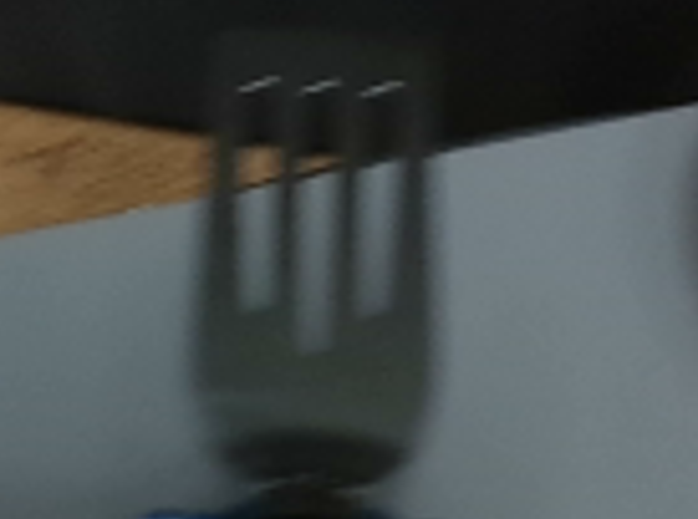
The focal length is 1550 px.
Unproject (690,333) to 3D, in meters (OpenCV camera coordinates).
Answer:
(0.059, 0.013, 0.274)

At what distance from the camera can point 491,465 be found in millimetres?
262

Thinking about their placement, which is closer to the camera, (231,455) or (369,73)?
(231,455)

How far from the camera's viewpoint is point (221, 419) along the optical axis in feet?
0.855

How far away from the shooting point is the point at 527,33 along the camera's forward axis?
494 millimetres

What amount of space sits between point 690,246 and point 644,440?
3.8 centimetres

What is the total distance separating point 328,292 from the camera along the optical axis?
27.4cm

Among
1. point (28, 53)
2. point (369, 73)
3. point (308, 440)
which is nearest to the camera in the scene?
point (308, 440)

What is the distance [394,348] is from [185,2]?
25.9 centimetres

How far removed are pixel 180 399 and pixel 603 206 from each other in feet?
0.275

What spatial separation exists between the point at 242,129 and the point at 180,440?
62 mm

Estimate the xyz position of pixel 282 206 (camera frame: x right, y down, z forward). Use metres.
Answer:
(-0.012, -0.010, 0.280)

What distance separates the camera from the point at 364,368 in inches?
10.45

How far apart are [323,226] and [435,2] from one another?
0.719 ft

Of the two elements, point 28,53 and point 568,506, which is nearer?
point 568,506

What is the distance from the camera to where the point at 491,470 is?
262 millimetres

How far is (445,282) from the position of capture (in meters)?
0.277

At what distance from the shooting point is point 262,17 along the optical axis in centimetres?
50.4

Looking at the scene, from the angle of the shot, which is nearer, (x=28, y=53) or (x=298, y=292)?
(x=298, y=292)

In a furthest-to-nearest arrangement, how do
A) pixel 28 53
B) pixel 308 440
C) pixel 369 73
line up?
pixel 28 53, pixel 369 73, pixel 308 440

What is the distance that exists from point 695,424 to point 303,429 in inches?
2.60

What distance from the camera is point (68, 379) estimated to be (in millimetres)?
265

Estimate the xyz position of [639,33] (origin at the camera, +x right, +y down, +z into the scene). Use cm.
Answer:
(8.8, -6.9, 48.7)
